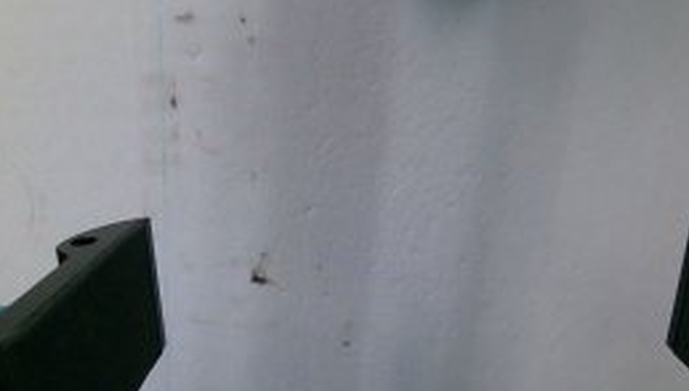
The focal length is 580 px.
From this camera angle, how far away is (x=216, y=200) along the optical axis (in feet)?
0.753

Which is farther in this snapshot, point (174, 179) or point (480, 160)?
point (174, 179)

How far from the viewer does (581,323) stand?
20.3cm

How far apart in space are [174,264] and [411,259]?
9.7 cm

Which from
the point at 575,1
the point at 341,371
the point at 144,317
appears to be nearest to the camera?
the point at 144,317

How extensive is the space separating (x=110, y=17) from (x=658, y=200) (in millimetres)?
215

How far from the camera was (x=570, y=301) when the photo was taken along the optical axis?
0.203 metres

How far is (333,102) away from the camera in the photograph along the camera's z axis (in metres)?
0.216

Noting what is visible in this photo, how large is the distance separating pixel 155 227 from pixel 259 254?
4.5cm

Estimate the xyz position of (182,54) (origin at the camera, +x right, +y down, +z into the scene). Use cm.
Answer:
(-6.2, -5.4, 22.8)

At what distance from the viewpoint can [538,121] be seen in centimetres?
20.1

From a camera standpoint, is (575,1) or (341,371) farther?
(341,371)

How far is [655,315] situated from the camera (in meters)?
0.197

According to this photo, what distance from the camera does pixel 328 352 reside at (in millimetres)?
225

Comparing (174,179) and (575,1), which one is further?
(174,179)

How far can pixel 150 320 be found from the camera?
9.6 centimetres

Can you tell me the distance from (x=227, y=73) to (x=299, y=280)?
0.275 ft

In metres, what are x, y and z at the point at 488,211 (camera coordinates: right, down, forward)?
(0.052, 0.006, 0.207)

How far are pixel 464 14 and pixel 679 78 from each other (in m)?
0.075

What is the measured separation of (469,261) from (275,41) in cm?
10.9

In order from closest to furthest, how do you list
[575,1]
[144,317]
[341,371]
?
[144,317] → [575,1] → [341,371]

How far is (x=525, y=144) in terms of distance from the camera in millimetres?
202

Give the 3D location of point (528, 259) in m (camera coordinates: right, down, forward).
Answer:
(0.066, 0.023, 0.205)
